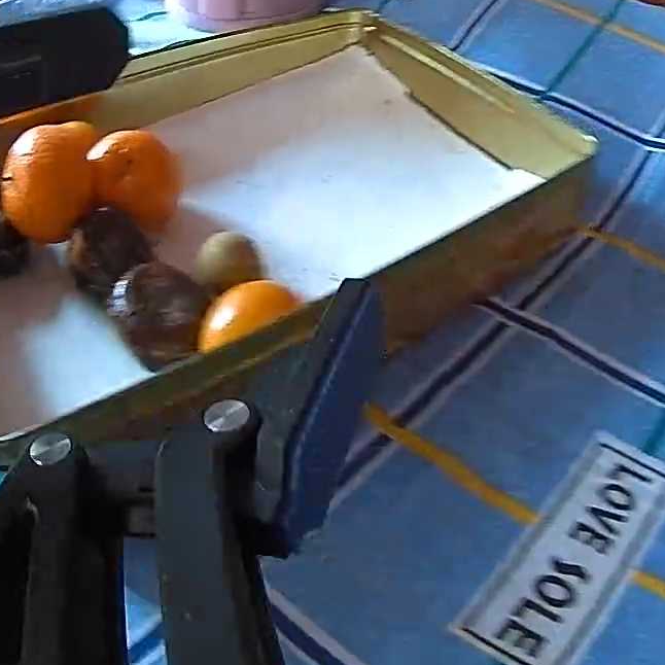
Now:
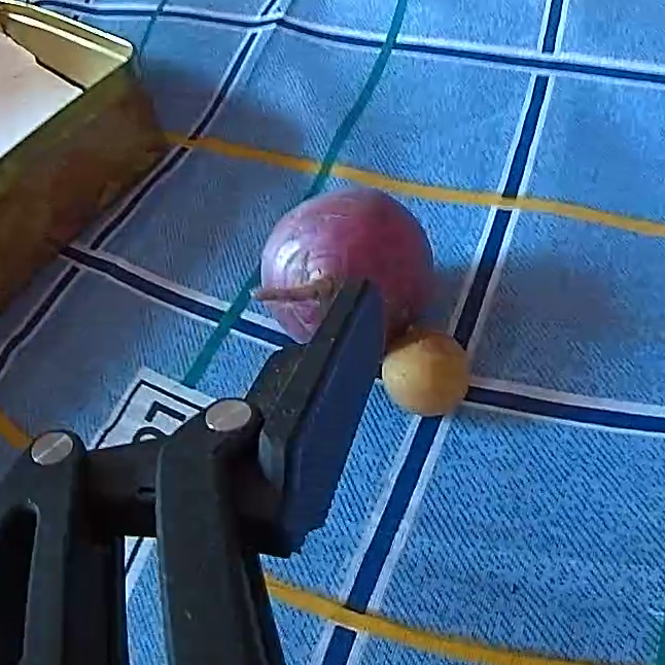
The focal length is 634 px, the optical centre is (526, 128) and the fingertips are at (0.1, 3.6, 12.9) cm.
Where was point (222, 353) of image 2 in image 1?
out of view
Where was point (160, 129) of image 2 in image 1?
[576, 217]
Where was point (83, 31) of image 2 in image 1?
[518, 100]
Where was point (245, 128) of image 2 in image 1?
[654, 238]
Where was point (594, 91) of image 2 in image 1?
out of view
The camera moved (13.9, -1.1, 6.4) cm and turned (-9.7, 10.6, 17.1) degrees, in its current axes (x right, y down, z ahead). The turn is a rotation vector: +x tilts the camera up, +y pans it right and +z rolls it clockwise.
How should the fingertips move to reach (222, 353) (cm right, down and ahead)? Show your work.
In image 1: out of view, so can't triangulate
Depth ≈ 17.9 cm
Right of the camera ≈ -9.8 cm
Down from the camera ≈ 7.3 cm
From the fingertips = (right, down, depth) − fingertips = (-9.8, 7.3, 17.9) − (0.1, 3.6, 12.9) = (-9.9, 3.7, 5.0) cm
Is that point where the fingertips would close? no
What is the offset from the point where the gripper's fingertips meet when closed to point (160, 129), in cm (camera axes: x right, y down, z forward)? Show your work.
In image 1: (576, 217)
Lens distortion: too large to triangulate
Depth ≈ 25.3 cm
Right of the camera ≈ -16.6 cm
Down from the camera ≈ 0.0 cm
From the fingertips = (right, down, depth) − fingertips = (-16.6, 0.0, 25.3) − (0.1, 3.6, 12.9) = (-16.7, -3.6, 12.4) cm
Is that point where the fingertips would close? no
